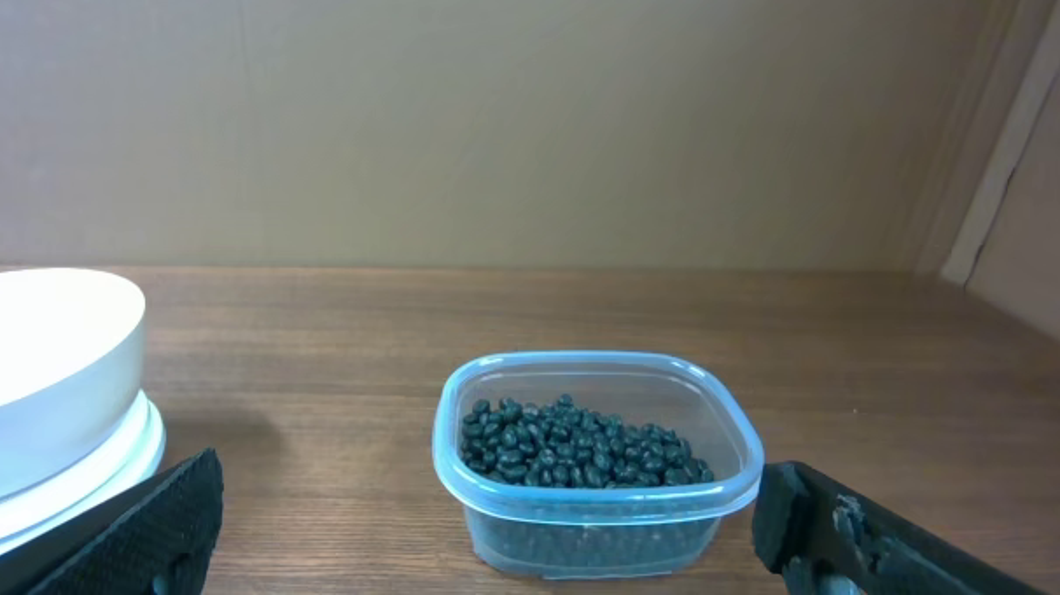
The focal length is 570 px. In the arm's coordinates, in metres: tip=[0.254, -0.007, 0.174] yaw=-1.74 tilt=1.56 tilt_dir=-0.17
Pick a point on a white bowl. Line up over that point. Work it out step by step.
White bowl: at (42, 324)
Where the gripper would land: below the image
Gap right in the image ≈ -0.293 m
Gap up in the image ≈ 0.244 m
Image right, in the arm's axes = (cos(yaw), sin(yaw)) = (cos(-1.74), sin(-1.74)) = (-0.168, -0.986)
Image up, in the arm's axes = (-sin(yaw), cos(yaw)) = (0.986, -0.168)
Move = gap right × image right + gap up × image up = -0.293 × (-0.168, -0.986) + 0.244 × (0.986, -0.168) = (0.290, 0.248) m
Goal = tip + move = (0.254, -0.007) + (0.290, 0.248) = (0.544, 0.241) m
Length of the move = √(0.290² + 0.248²) = 0.382 m
Lined up to begin with (within 0.02 m)? 0.382 ≥ 0.02, so no
